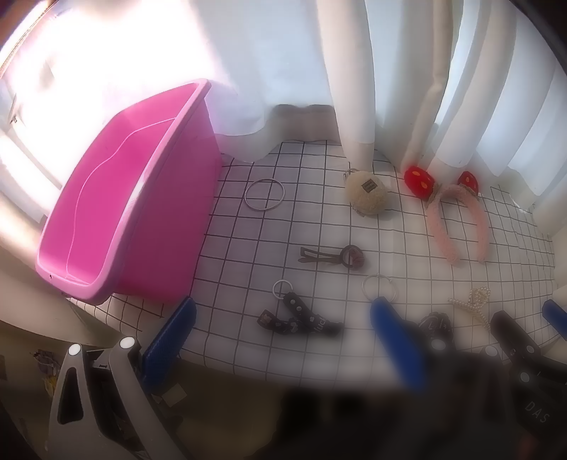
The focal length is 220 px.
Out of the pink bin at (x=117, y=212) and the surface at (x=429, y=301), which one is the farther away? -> pink bin at (x=117, y=212)
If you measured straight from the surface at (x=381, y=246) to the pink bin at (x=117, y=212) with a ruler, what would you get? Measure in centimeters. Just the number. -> 50.1
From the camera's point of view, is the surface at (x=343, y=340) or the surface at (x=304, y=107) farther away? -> surface at (x=304, y=107)
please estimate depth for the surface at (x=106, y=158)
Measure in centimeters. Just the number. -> 30.4
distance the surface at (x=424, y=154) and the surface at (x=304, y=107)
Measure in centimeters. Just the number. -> 24.4
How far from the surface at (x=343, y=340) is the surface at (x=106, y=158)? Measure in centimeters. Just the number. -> 52.7
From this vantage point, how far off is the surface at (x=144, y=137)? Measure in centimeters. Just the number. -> 36.5
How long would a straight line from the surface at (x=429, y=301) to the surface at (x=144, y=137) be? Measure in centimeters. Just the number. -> 62.0
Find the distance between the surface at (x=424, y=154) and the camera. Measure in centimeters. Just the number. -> 32.0
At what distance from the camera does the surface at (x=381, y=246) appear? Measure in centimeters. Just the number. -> 31.7
